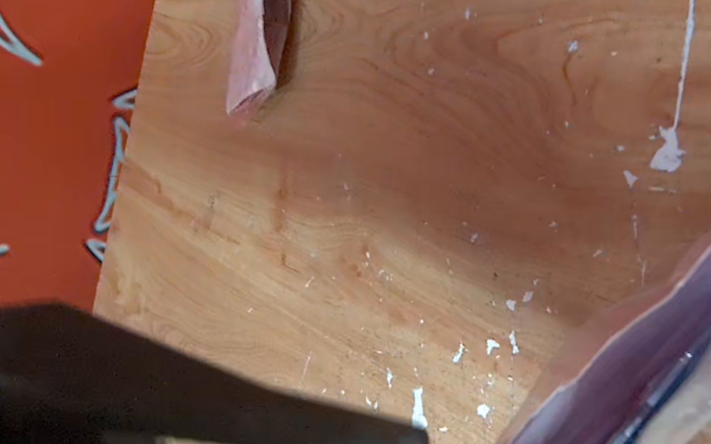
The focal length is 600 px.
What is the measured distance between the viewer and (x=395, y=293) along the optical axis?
273 millimetres

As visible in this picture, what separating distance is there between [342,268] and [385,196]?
43 mm

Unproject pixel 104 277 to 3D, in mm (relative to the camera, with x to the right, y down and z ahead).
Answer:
(-224, 53, 646)

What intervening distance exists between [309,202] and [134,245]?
287mm

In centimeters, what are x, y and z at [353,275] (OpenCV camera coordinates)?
(0.1, 2.5, 30.2)

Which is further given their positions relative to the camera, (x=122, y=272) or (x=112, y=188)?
(x=112, y=188)

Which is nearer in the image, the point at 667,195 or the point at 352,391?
the point at 667,195

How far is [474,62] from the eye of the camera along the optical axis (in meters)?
0.254

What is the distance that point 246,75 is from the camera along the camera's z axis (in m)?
0.412

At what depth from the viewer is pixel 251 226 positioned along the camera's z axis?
404 mm

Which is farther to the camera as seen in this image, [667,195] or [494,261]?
[494,261]

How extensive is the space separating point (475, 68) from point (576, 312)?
0.111 metres

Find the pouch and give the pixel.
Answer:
[699, 333]

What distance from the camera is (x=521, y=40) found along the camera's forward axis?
232mm

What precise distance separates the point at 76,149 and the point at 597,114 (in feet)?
1.920

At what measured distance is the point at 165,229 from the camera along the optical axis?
529 millimetres

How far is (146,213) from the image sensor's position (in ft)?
1.871

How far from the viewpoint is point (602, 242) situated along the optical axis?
0.185 m
